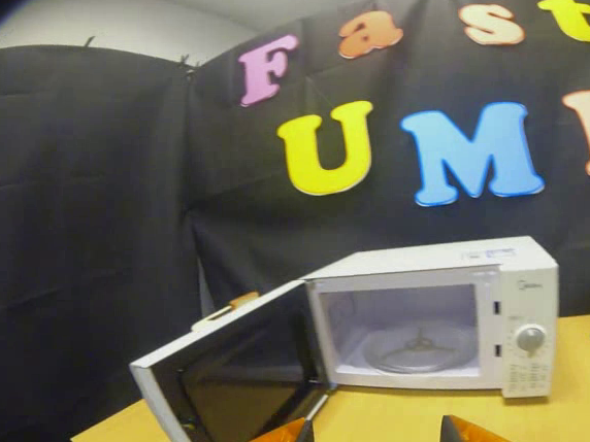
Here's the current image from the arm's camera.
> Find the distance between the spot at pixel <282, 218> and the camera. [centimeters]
107.5 centimeters
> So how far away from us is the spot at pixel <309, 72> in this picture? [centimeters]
106.3 centimeters
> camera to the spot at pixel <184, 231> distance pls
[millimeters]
1234 millimeters
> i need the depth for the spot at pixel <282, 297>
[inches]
18.4 inches
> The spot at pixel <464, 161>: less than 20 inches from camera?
no
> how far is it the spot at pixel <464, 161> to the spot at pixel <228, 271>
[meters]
0.868 meters
